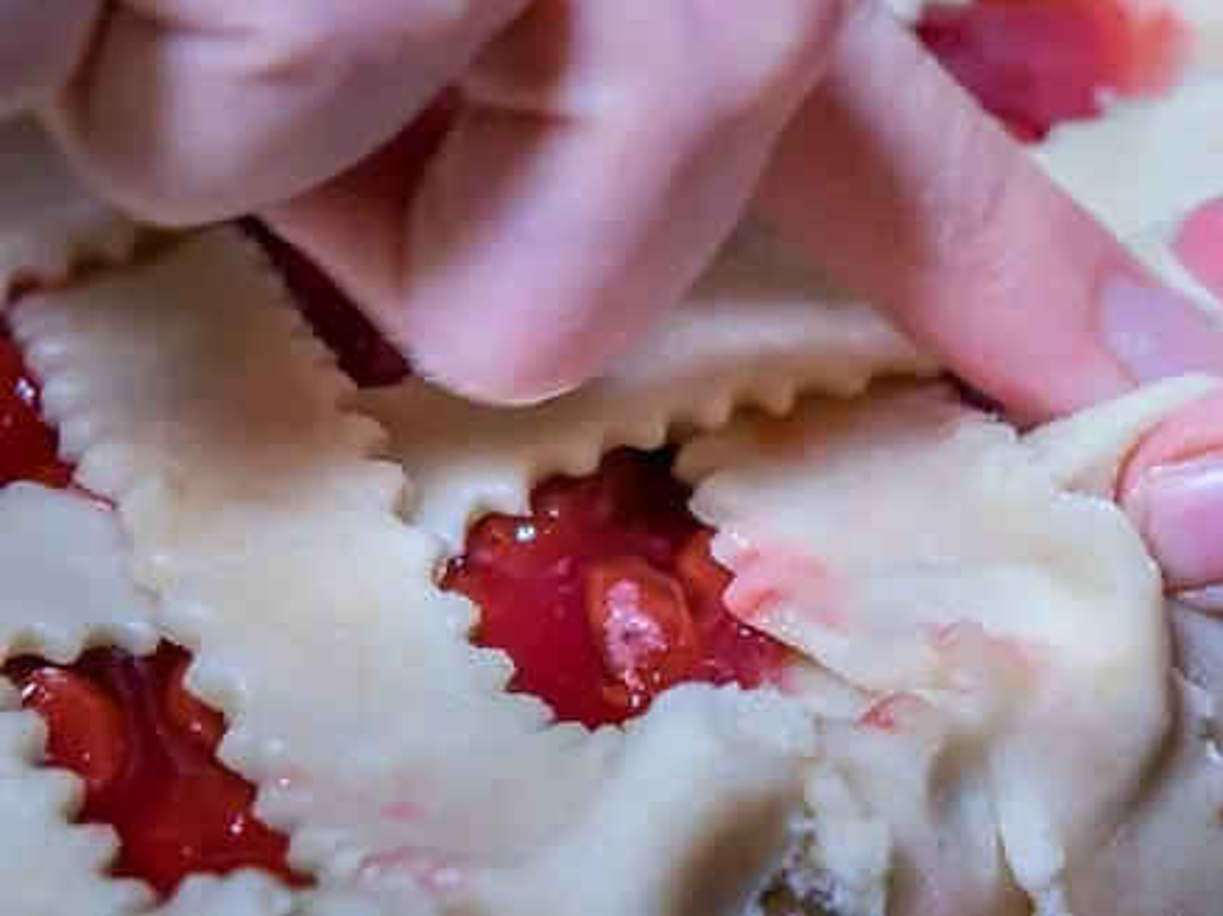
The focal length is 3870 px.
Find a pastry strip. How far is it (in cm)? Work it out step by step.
Pixel: (286, 559)
Edge pixels: (107, 275), (481, 850)
Size in pixels = √((481 - 107)² + (850 - 275)²) = 686 px
Physical size ≈ 5.3 cm
Depth = focal length × physical size / size in pixels = 3870 × 5.3 / 686 = 29.9 cm
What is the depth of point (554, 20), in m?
0.261
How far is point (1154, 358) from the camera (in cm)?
31.9
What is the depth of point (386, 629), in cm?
29.7
